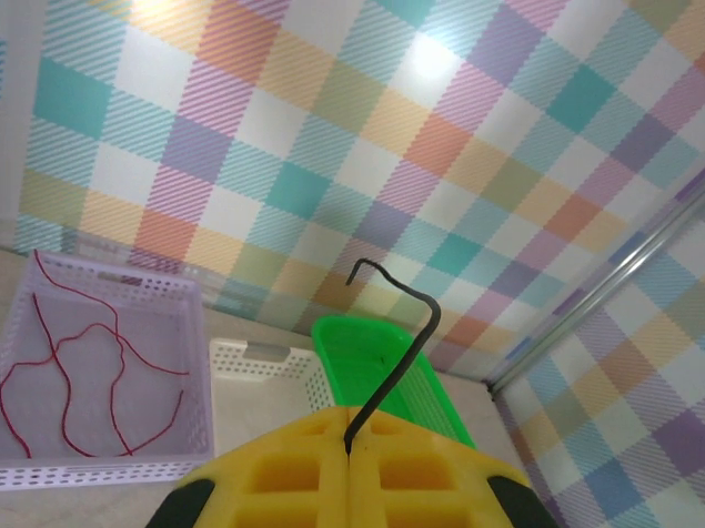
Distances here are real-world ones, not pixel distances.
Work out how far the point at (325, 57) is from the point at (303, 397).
About 22.4 inches.

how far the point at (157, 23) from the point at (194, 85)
About 3.4 inches.

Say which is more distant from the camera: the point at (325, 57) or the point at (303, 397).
The point at (303, 397).

